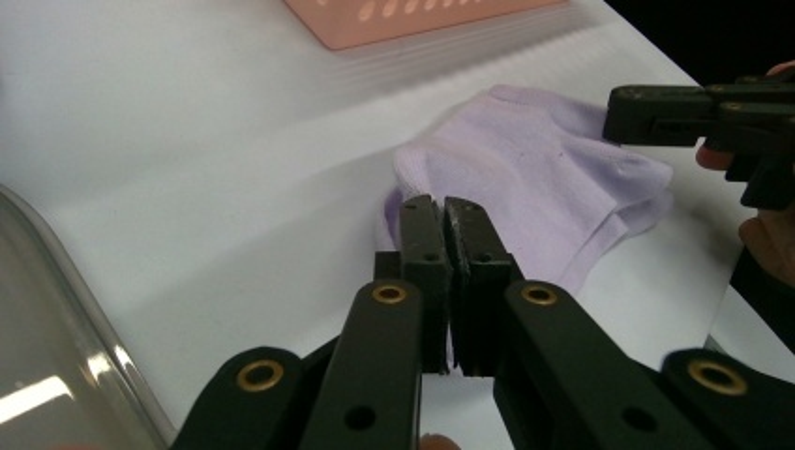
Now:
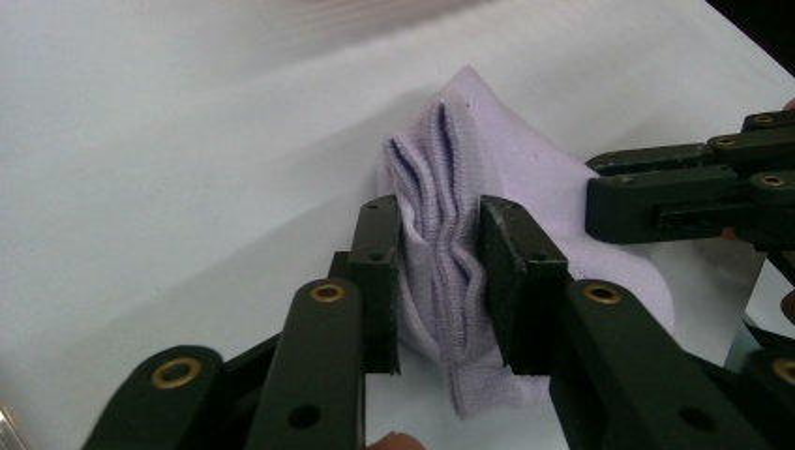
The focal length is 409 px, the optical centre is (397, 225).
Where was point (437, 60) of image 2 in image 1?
[451, 110]
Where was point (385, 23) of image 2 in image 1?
[409, 77]
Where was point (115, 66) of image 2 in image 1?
[201, 108]
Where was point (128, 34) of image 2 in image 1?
[210, 83]
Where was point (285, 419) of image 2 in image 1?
on the gripper
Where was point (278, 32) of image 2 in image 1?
[325, 83]
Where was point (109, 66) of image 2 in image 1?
[197, 108]
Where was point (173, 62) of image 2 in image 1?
[245, 106]
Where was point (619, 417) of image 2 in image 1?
on the gripper
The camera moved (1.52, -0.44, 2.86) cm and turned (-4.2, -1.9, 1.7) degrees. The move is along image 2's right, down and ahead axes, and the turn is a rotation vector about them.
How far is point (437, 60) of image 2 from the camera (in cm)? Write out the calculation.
Same point in image 1: (451, 110)
Lens distortion: small
With the camera's turn undone = (451, 110) rotated by (4.2, 1.9, -1.7) degrees = (462, 74)
Disparity in x = 462 − 437 = 25 px
Pixels from centre = 462 − 397 = 65 px
Depth = (focal length × move right − pixels from centre × move ahead) ÷ disparity = (409 × 1.52 − 65 × 2.86) ÷ 25 = (621.68 − 185.9) ÷ 25 = 435.78 ÷ 25 = 17.4 cm
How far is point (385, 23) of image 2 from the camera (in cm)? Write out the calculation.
Same point in image 1: (409, 77)
Lens distortion: small
With the camera's turn undone = (409, 77) rotated by (4.2, 1.9, -1.7) degrees = (418, 41)
Disparity in x = 418 − 385 = 33 px
Pixels from centre = 418 − 397 = 21 px
Depth = (focal length × move right − pixels from centre × move ahead) ÷ disparity = (409 × 1.52 − 21 × 2.86) ÷ 33 = (621.68 − 60.06) ÷ 33 = 561.62 ÷ 33 = 17.0 cm
